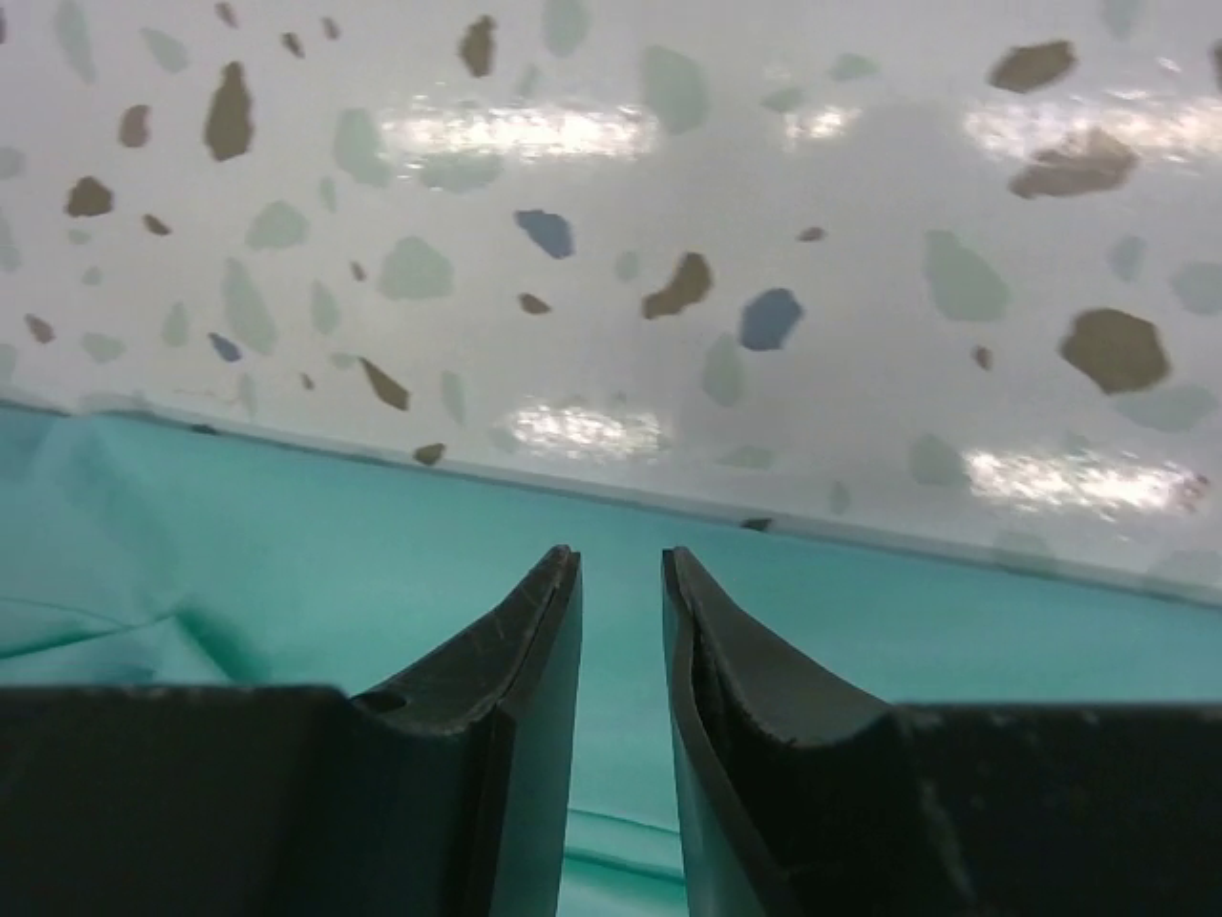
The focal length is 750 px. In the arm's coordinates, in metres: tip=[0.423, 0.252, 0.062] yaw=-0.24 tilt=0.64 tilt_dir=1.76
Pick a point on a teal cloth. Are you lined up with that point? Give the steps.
Teal cloth: pixel (172, 554)
Where the gripper would land if lowered vertically: (676, 487)
Gap right in the picture ≈ -0.166 m
Gap up in the picture ≈ -0.037 m
Picture right, in the arm's axes = (cos(yaw), sin(yaw)) = (cos(-0.24), sin(-0.24)) = (0.971, -0.238)
Picture up, in the arm's axes = (-sin(yaw), cos(yaw)) = (0.238, 0.971)
Move = gap right × picture right + gap up × picture up = -0.166 × (0.971, -0.238) + (-0.037) × (0.238, 0.971) = (-0.170, 0.004) m
Target = tip + move = (0.423, 0.252) + (-0.170, 0.004) = (0.253, 0.256) m
Length of the move = √((-0.170)² + 0.004²) = 0.170 m
Lined up (within 0.02 m)? 0.170 ≥ 0.02, so no
